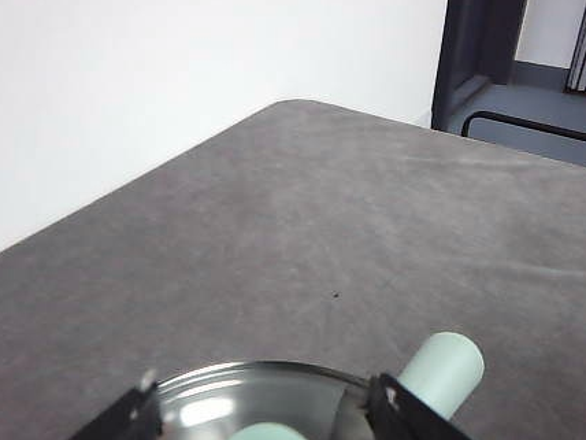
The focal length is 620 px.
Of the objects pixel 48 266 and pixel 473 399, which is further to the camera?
pixel 48 266

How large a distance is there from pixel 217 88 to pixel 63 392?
1.453ft

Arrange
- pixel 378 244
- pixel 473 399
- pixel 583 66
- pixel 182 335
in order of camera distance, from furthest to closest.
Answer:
pixel 583 66
pixel 378 244
pixel 182 335
pixel 473 399

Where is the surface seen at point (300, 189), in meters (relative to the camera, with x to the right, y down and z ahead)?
(0.008, -0.033, 0.677)

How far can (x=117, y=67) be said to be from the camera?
24.42 inches

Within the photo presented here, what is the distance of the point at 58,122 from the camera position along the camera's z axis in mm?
579

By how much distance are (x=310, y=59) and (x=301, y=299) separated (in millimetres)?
503

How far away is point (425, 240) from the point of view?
602 millimetres

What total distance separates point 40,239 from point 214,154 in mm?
237

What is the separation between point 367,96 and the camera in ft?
3.696

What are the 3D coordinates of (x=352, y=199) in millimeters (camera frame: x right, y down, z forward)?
(63, -22, 664)

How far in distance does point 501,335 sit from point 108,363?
0.993ft

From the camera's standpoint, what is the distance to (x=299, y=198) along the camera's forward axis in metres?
0.663

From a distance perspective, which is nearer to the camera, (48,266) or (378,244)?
(48,266)

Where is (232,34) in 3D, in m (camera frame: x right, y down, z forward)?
(-0.073, -0.222, 0.756)

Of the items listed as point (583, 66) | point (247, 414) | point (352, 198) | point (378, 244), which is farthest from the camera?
point (583, 66)

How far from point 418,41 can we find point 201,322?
2.998ft

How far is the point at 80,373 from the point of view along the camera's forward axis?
1.447ft

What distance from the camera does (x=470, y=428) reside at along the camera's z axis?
41.5 cm

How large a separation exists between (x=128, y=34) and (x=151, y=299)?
276 mm

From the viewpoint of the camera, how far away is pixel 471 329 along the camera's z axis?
49.7 cm

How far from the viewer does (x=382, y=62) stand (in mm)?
1134

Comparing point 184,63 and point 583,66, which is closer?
point 184,63
